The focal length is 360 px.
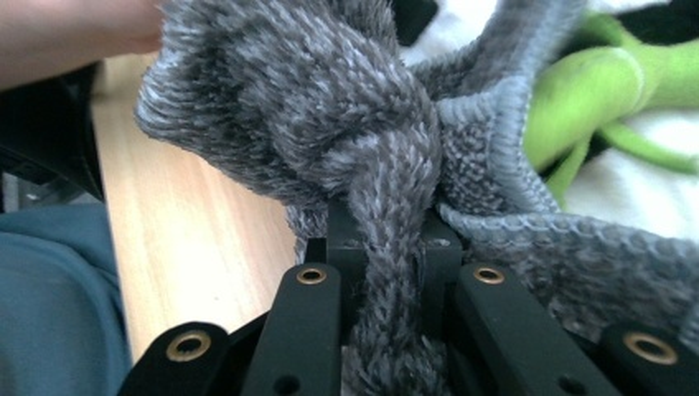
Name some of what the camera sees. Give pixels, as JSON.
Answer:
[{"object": "scarf strand", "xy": [388, 240]}]

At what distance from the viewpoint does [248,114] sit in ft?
0.29

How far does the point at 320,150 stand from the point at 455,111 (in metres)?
0.03

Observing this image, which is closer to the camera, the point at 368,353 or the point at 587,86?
the point at 368,353

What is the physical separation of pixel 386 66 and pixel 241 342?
0.06 meters

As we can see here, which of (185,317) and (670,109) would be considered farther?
(185,317)

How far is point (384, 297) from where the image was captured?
0.253ft

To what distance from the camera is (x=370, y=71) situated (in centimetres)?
7.4

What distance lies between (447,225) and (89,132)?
1.253 ft

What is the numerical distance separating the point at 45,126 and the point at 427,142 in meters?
0.41

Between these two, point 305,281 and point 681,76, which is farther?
point 681,76

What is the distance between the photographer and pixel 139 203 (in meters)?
0.26

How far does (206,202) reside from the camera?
244mm

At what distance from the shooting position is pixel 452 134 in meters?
0.09

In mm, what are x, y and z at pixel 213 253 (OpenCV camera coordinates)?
(-86, 35, 228)

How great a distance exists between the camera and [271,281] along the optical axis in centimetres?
21.1

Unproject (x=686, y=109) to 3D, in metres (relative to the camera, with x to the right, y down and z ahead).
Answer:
(0.169, -0.044, 0.178)

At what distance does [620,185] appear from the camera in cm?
17.7
